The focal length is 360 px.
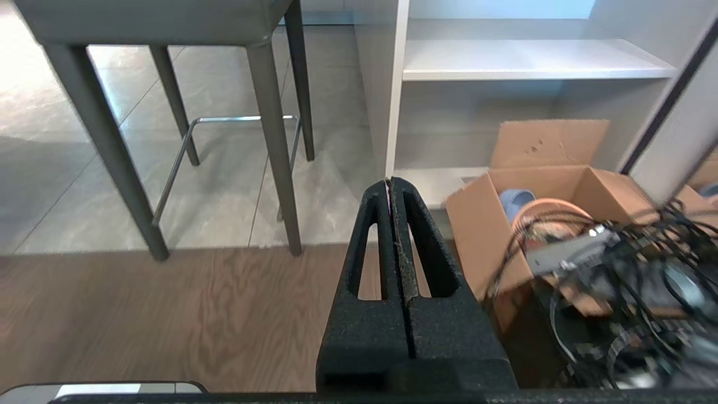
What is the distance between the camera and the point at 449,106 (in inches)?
45.54

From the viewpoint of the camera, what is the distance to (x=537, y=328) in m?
0.601

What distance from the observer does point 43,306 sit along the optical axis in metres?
0.855

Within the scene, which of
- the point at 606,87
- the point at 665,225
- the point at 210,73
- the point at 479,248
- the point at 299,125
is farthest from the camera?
the point at 210,73

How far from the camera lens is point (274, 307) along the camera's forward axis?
85.8 cm

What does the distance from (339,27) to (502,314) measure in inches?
84.00

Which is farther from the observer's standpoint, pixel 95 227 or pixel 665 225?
pixel 95 227

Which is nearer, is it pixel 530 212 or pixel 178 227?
pixel 530 212

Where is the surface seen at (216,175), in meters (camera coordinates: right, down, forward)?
(-0.487, -0.093, 1.225)

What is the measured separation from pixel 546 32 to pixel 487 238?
55.0cm

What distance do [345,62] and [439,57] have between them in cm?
128.2

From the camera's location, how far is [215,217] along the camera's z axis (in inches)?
42.30

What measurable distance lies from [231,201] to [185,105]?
2.339 ft

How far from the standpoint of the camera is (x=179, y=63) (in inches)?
75.36

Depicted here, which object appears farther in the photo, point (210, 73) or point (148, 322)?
point (210, 73)

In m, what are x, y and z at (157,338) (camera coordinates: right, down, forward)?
(-0.450, 0.302, 0.799)

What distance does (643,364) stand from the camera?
1.581 feet

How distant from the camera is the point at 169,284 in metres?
0.900

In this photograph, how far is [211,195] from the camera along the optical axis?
1147mm

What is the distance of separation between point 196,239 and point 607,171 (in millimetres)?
1123

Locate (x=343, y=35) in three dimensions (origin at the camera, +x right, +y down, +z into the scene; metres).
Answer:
(-0.104, -1.032, 2.231)

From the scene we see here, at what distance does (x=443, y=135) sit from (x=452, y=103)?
0.342 ft

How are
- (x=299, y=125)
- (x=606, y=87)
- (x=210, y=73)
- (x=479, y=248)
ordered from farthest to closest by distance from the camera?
(x=210, y=73) > (x=299, y=125) > (x=606, y=87) > (x=479, y=248)
